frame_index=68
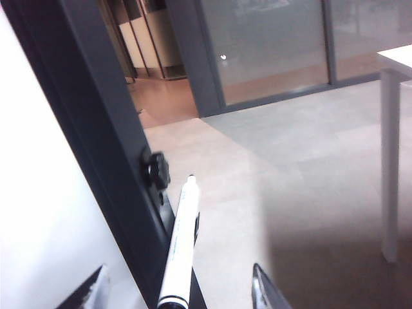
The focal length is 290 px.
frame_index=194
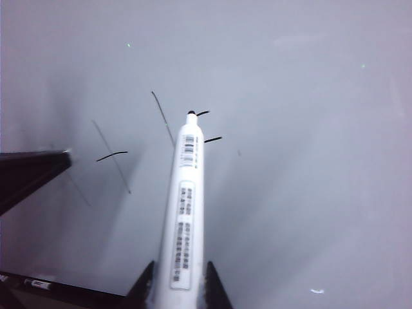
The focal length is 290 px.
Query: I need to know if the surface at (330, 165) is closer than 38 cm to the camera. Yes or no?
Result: yes
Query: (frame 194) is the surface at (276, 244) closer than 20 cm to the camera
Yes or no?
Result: no
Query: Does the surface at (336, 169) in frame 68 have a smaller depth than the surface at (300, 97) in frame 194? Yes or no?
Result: no
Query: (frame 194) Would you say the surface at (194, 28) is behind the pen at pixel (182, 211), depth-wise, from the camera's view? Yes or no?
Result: yes
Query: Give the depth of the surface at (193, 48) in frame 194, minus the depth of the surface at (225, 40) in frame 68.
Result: -238.6 cm
